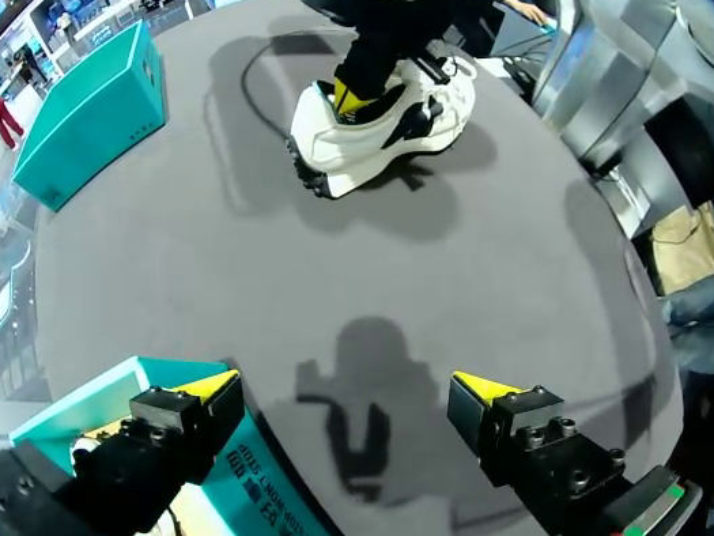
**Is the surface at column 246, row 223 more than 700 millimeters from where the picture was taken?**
Nope.

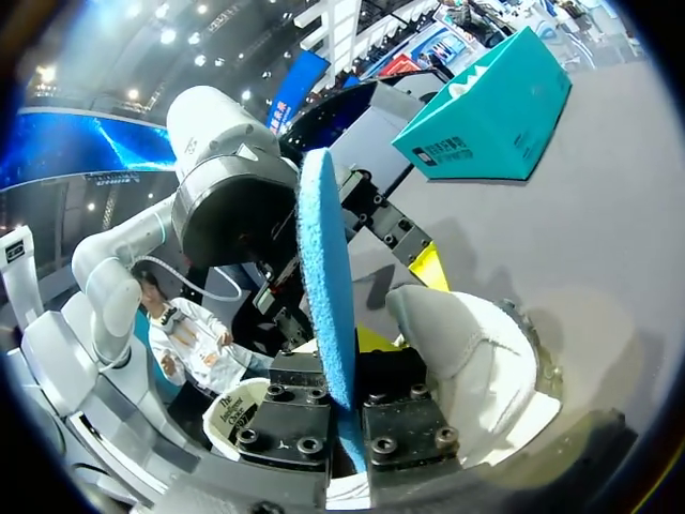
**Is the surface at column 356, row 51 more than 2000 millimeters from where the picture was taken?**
Yep.

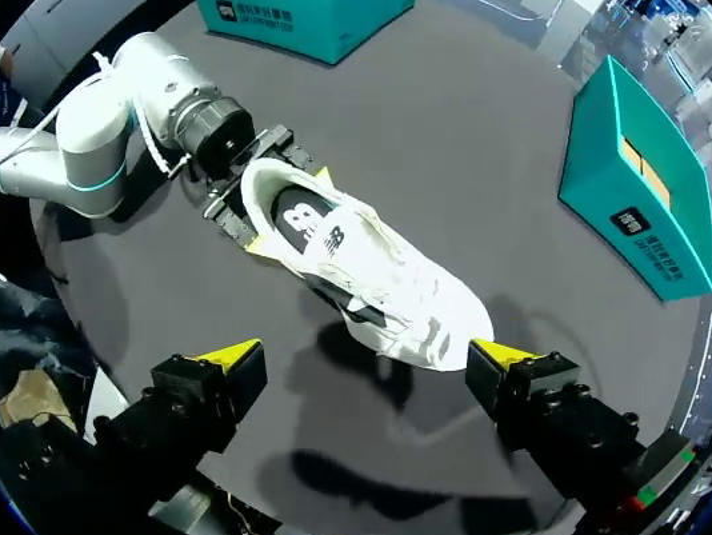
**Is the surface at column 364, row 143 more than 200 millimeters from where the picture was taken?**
Yep.

